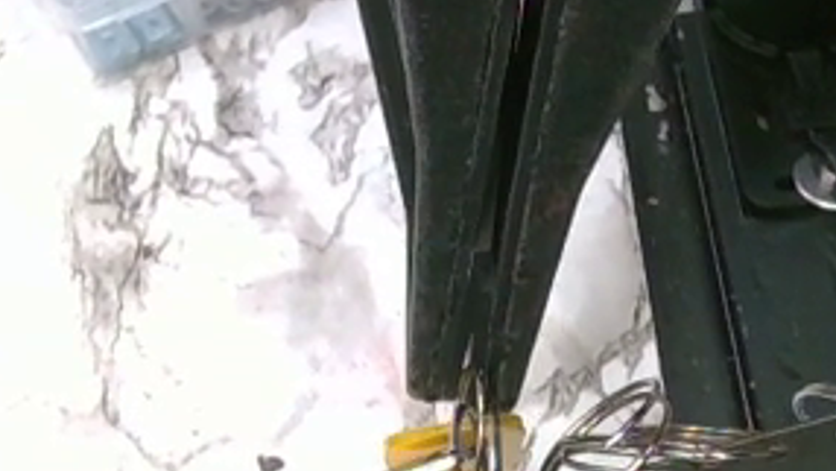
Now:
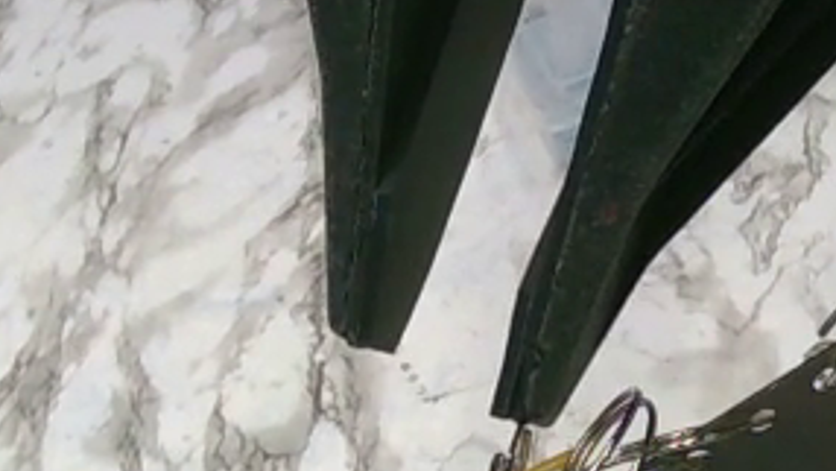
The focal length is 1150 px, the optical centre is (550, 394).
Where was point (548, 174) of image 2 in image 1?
[86, 80]
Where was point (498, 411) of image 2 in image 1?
moved
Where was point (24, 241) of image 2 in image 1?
out of view
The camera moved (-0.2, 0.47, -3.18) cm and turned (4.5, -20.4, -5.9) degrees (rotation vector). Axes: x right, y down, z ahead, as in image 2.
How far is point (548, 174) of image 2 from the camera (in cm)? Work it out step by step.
Match in image 1: (86, 80)
Lens distortion: small
Without the rotation = (86, 80) rotated by (-4.5, 20.4, 5.9) degrees = (549, 172)
Disparity in y = 172 − 174 = -2 px, too small to triangulate
Depth by eye ≈ 55.1 cm
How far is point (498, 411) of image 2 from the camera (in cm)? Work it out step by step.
Match in image 1: it moved, so can't triangulate
Depth by eye ≈ 15.6 cm
